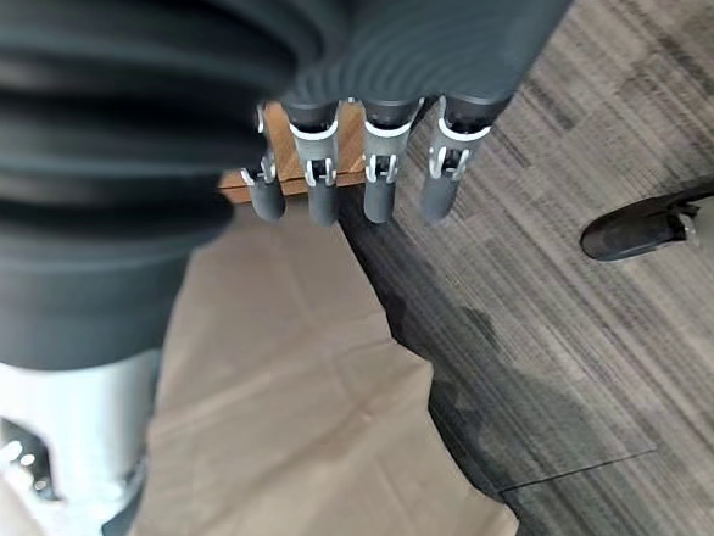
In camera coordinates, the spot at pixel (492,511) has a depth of 0.483 meters.
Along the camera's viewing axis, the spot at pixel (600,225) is 0.555 meters out.
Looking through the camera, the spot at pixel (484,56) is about 0.079 meters away.
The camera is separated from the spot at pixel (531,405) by 0.661 meters.
